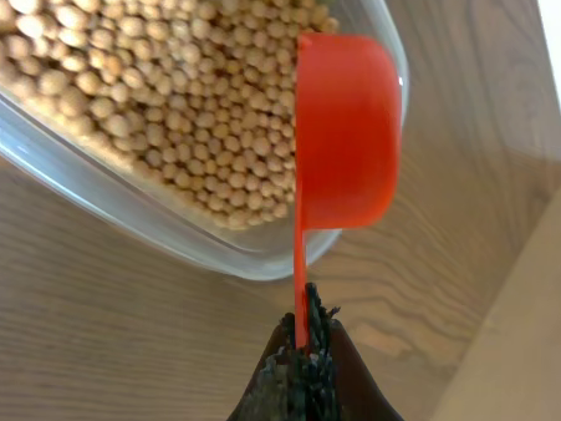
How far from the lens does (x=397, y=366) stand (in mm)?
423

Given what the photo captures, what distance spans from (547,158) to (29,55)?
577mm

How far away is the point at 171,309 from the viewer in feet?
0.754

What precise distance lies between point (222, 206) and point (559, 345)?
48.4 cm

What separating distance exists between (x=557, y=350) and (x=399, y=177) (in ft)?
1.061

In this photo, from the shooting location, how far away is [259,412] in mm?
62

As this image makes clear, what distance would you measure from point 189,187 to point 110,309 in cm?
9.5

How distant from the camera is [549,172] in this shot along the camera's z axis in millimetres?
521

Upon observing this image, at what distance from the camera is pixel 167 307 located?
0.748 ft

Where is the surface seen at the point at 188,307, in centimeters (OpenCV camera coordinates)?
(-5.3, 5.6, 23.6)

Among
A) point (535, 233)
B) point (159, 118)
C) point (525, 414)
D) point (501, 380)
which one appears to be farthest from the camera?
point (535, 233)

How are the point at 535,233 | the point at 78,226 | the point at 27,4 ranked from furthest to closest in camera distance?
the point at 535,233
the point at 78,226
the point at 27,4

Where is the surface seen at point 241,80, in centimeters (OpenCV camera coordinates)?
(-1.5, -5.0, 15.4)

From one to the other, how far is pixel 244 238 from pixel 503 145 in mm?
371

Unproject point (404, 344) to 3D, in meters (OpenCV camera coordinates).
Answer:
(0.130, 0.140, 0.416)

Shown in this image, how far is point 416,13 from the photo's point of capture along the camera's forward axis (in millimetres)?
277

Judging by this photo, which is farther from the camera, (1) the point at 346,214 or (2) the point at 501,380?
(2) the point at 501,380

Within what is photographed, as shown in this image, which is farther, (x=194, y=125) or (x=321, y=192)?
(x=194, y=125)

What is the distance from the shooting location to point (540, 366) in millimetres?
457

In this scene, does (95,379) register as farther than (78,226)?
Yes

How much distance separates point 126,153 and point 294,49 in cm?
7.7

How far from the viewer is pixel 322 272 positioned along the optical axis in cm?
30.0

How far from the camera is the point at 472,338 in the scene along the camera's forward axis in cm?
52.4
